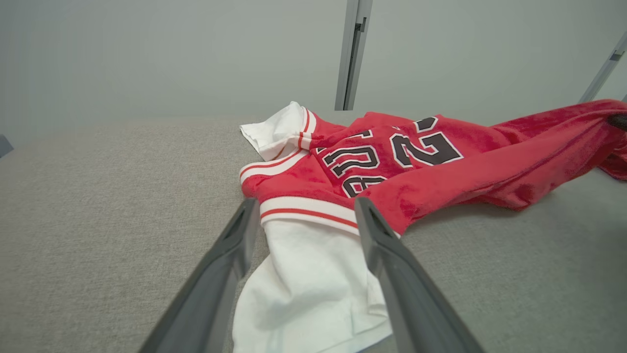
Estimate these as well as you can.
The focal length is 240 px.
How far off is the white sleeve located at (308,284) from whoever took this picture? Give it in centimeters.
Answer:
15 cm.
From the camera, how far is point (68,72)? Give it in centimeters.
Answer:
55 cm.
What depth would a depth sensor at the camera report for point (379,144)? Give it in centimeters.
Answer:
25 cm.
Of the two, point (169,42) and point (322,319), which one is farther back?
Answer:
Point (169,42).
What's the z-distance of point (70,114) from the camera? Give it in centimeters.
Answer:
61 cm.
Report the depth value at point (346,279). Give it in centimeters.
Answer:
16 cm.
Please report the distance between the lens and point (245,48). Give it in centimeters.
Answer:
61 cm.
